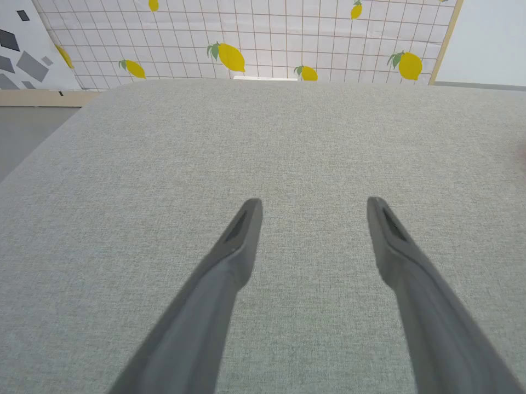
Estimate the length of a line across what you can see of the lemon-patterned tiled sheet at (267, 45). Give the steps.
Physical size ≈ 123.4 cm
Opposite edges: (58, 45), (441, 45)
Size in the image = 441 - 58 = 383 px
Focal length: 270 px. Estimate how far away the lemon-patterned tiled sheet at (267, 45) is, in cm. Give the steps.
Depth = focal length × physical size / size in the image = 270 × 123.4 / 383 = 87.0 cm
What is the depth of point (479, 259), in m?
0.203
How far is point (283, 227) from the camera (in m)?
0.218
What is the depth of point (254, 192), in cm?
24.1
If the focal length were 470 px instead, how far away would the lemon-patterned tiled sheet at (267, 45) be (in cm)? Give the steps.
Depth = focal length × physical size / size in the image = 470 × 123.4 / 383 = 151.4 cm
